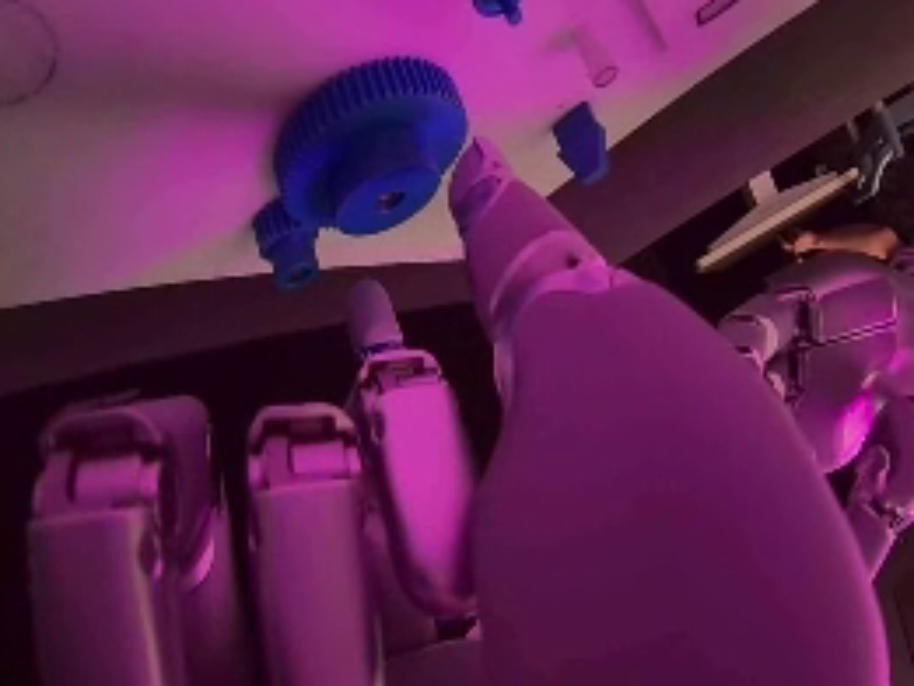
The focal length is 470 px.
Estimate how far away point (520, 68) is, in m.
0.150
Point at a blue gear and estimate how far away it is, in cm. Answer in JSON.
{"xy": [372, 141], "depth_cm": 12.6}
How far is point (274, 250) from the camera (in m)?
0.152
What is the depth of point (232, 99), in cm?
10.1
